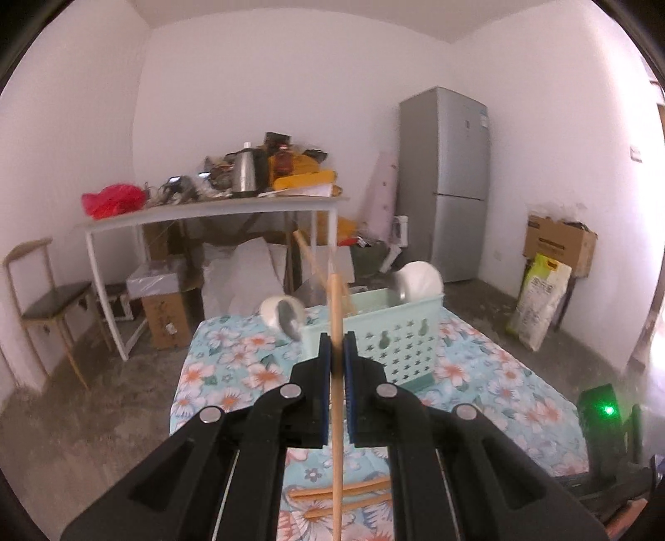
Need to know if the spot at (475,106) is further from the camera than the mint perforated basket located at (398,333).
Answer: yes
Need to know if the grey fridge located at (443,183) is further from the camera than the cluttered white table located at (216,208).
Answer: yes
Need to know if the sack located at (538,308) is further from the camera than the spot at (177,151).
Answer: no
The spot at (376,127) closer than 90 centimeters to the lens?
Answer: no
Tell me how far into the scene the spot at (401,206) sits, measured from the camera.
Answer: The distance between the lens and the spot at (401,206) is 2199 millimeters.
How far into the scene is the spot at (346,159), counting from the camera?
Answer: The spot at (346,159) lies at roughly 2059 millimeters from the camera.
